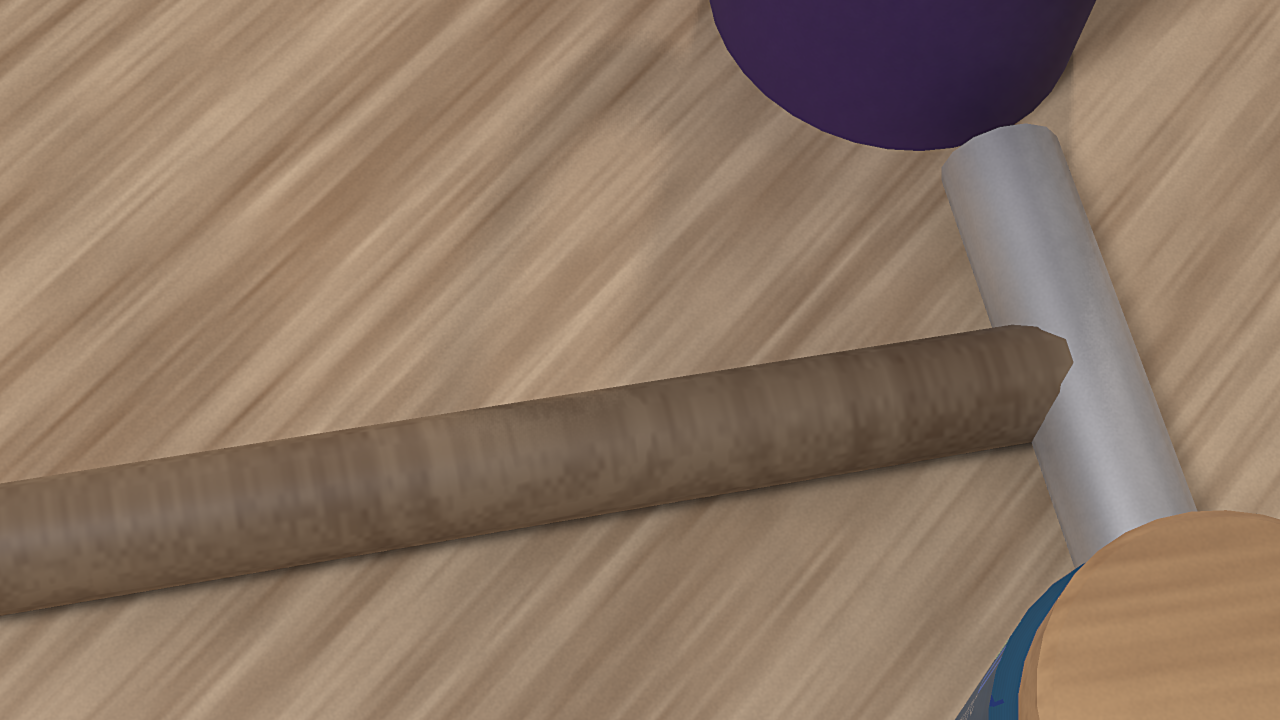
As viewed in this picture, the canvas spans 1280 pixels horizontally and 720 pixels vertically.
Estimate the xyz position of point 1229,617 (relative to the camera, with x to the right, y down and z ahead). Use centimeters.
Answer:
(8.8, 3.9, 34.2)

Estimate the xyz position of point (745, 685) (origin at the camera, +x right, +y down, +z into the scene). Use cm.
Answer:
(2.1, 6.5, 45.5)

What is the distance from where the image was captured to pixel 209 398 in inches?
18.60

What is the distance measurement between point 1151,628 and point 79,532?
7.95 inches

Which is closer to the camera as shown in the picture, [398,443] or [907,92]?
[398,443]

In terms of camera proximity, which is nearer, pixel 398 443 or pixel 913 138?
pixel 398 443

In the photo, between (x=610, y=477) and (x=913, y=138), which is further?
(x=913, y=138)

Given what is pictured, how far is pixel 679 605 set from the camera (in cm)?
46.1

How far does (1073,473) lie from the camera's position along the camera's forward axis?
46.2 cm

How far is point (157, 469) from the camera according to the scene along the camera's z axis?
43.8 cm

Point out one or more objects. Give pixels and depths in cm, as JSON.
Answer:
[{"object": "hammer", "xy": [666, 430], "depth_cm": 45.2}]

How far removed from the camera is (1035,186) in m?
0.49

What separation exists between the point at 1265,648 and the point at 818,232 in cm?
19.0

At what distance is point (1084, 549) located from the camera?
458 millimetres

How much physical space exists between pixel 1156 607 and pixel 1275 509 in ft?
0.51

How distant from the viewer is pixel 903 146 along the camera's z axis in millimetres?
520

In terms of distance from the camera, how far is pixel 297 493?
43.7 centimetres

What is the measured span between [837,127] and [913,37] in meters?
0.04
